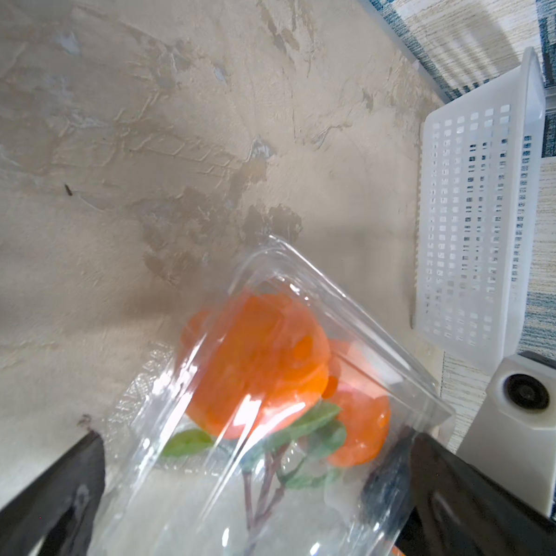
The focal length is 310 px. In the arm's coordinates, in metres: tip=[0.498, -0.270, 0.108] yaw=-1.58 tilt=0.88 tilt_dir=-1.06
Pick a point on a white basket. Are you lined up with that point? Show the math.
White basket: pixel (483, 134)
Where the gripper would land if lowered straight down: (138, 371)
Offset right in the image ≈ 0.349 m
Offset up in the image ≈ 0.168 m
Image right, in the arm's axes = (cos(yaw), sin(yaw)) = (cos(-1.58), sin(-1.58)) = (-0.009, -1.000)
Image up, in the arm's axes = (-sin(yaw), cos(yaw)) = (1.000, -0.009)
Move = offset right · image right + offset up · image up = 0.349 · (-0.009, -1.000) + 0.168 · (1.000, -0.009) = (0.165, -0.351) m
Goal = tip + move = (0.498, -0.270) + (0.165, -0.351) = (0.663, -0.621) m
Length of the move = √(0.165² + (-0.351)²) = 0.388 m
Lined up (within 0.02 m)? 0.388 ≥ 0.02, so no
